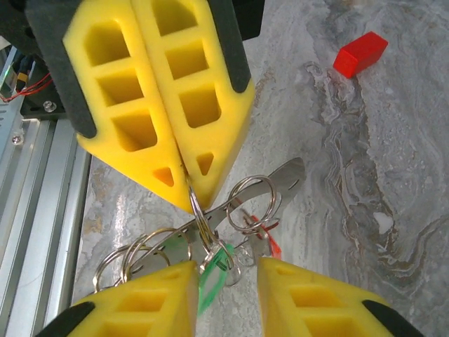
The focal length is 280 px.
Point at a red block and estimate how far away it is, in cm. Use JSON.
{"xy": [359, 53], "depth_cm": 33.5}
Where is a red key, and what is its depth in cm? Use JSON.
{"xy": [276, 248], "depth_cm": 24.8}
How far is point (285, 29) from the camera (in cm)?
40.1
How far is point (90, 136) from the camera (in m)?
0.074
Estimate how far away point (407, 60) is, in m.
0.374
